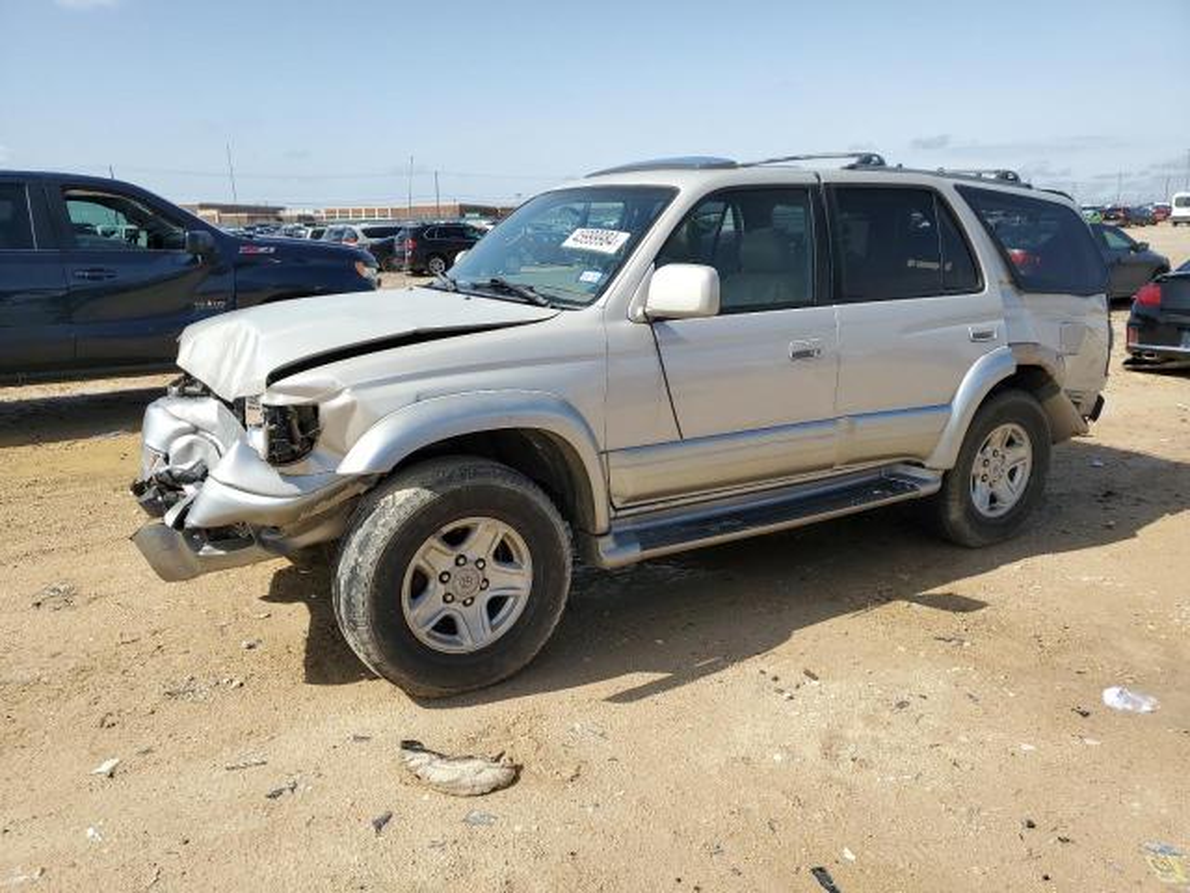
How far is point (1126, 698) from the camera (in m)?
3.629
